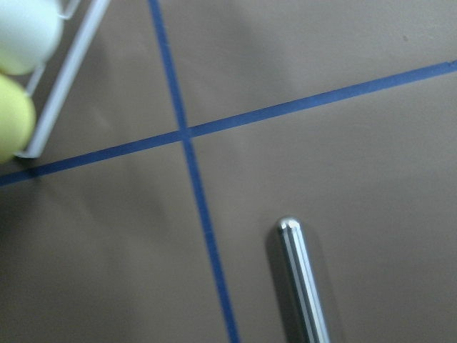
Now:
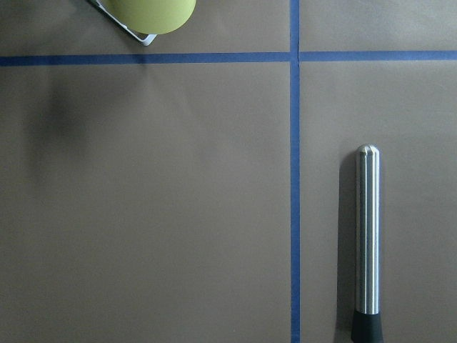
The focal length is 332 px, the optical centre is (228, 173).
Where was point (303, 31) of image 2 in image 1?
[188, 105]
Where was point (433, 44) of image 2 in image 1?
[340, 81]
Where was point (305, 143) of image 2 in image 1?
[218, 225]
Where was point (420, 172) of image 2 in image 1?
[362, 233]
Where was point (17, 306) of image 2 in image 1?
out of view
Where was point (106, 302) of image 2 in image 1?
out of view
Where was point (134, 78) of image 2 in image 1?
[29, 195]
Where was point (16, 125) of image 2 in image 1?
out of view
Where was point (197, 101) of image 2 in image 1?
[94, 204]
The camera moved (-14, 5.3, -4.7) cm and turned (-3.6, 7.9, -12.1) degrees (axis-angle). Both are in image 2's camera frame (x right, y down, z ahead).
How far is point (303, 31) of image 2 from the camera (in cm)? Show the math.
Same point in image 1: (188, 105)
Lens distortion: small
Without the rotation = (188, 105) rotated by (3.6, -7.9, 12.1) degrees = (158, 69)
Parallax in x = 158 - 303 = -145 px
Pixels from centre = 158 - 228 = -70 px
Depth = (focal length * move right - pixels from centre * move ahead) / parallax = (332 * (-14) - (-70) * (-4.7)) / (-145) = (-4648 - 329) / (-145) = -4977 / (-145) = 34.3 cm
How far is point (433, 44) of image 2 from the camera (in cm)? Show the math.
Same point in image 1: (340, 81)
Lens distortion: small
Without the rotation = (340, 81) rotated by (3.6, -7.9, 12.1) degrees = (311, 83)
Parallax in x = 311 - 433 = -122 px
Pixels from centre = 311 - 228 = 83 px
Depth = (focal length * move right - pixels from centre * move ahead) / parallax = (332 * (-14) - 83 * (-4.7)) / (-122) = (-4648 - (-390.1)) / (-122) = -4257.9 / (-122) = 34.9 cm
